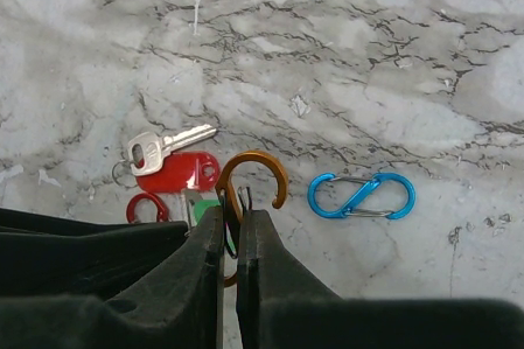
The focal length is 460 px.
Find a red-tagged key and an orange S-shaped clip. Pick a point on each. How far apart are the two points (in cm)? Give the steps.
Red-tagged key: pixel (187, 169), depth ~ 25.0 cm
Orange S-shaped clip: pixel (233, 213), depth ~ 14.2 cm
Difference in the image plane ~ 3.3 cm
Depth difference = 25.0 - 14.2 = 10.8 cm
Straight-line distance = sqrt(difference in the image plane**2 + depth difference**2) = sqrt(3.3**2 + 10.8**2) = 11.3 cm
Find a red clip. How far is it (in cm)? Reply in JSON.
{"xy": [130, 215], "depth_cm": 25.9}
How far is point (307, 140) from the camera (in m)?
0.238
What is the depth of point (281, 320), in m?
0.033
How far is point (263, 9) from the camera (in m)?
0.246
